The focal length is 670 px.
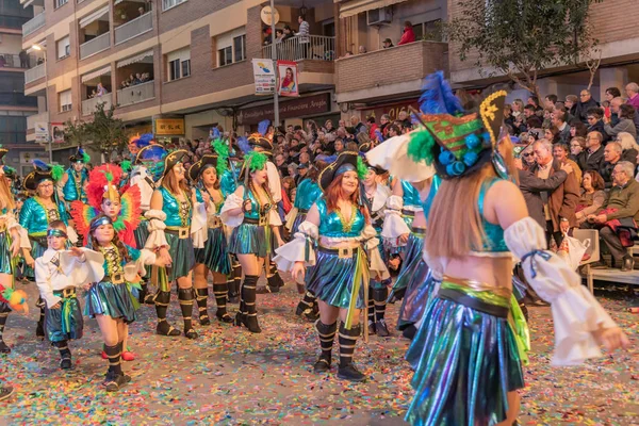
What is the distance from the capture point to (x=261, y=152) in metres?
7.98

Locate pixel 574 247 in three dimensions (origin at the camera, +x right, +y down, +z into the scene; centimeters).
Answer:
(315, 43, 829)

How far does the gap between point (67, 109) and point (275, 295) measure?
119ft

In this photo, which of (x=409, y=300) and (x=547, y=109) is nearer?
(x=409, y=300)

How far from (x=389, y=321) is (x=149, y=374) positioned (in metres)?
3.06

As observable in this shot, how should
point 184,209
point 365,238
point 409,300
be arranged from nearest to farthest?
point 409,300, point 365,238, point 184,209

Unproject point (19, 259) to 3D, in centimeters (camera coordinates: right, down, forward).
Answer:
(-375, 58, 838)

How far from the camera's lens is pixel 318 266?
601cm

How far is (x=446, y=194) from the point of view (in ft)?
11.2

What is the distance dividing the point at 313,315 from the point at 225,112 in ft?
65.3

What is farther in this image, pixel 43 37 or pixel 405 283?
pixel 43 37

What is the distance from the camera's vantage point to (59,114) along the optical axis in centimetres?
4272

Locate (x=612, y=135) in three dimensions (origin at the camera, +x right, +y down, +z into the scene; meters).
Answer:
(4.45, -1.17, 10.17)

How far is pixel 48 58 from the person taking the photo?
4406 cm

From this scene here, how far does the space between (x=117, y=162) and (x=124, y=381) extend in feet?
57.0

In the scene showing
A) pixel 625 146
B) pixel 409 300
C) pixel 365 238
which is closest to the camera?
pixel 409 300

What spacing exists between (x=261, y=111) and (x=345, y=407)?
68.8 feet

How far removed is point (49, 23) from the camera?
43781 millimetres

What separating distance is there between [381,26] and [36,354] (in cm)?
1647

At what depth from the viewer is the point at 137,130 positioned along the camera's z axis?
114 ft

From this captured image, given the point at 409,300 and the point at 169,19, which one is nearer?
the point at 409,300

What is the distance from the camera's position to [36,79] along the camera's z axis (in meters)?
46.3

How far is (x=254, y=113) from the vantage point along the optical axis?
25906 mm
